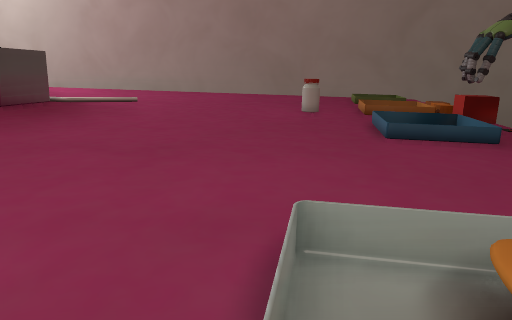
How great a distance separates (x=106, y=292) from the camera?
0.27 m

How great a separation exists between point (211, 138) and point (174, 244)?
1.848 ft

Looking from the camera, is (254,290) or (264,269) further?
(264,269)

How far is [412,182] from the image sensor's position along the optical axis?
566 mm

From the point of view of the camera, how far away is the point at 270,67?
2934mm

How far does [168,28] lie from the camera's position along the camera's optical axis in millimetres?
3010

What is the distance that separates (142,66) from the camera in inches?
122.57

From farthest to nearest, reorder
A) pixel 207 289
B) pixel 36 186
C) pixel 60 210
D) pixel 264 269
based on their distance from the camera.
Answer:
pixel 36 186 → pixel 60 210 → pixel 264 269 → pixel 207 289

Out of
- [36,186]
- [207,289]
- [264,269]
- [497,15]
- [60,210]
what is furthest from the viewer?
[497,15]

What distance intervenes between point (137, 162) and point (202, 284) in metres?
0.41

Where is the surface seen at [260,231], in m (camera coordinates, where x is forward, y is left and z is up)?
(0.379, -0.004, -0.070)

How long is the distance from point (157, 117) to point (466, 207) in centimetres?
100.4

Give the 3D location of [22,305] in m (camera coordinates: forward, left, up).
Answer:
(0.253, 0.153, -0.095)

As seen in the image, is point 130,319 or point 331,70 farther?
point 331,70

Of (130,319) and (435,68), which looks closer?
(130,319)

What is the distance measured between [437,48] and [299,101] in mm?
1265

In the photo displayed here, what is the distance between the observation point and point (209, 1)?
2.91 m

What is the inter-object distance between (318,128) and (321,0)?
2.00 m

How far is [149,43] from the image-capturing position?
3.06 m

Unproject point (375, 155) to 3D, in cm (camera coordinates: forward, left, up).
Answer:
(75.0, -23.2, 0.9)

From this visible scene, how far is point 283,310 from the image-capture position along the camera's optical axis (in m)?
0.24

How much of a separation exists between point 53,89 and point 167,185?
2586 millimetres

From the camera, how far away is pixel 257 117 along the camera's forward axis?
52.37 inches
